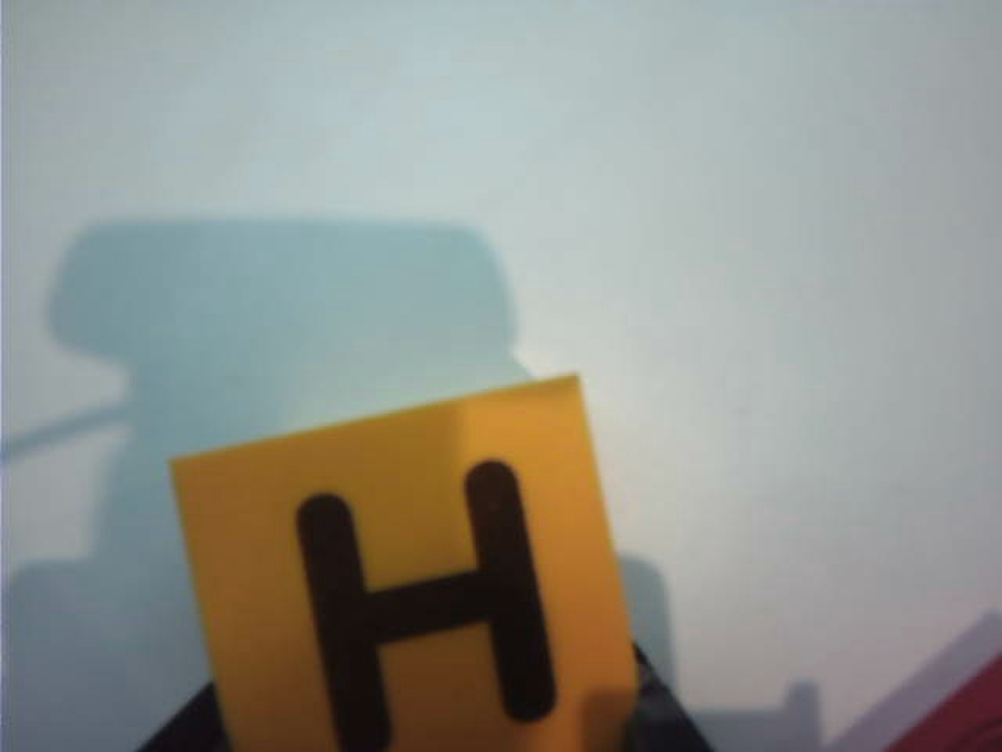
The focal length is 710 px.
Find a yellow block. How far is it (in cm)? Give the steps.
Position in the image: (509, 450)
Edges: (209, 643), (613, 558)
Apparent span = sqrt((613 - 209)**2 + (643 - 558)**2) = 413 px
Real span ~ 4.8 cm
Depth = focal length * real span / apparent span = 710 * 4.8 / 413 = 8.3 cm
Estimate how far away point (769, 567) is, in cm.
13.7
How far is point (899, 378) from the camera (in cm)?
13.9
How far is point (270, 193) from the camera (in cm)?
13.6
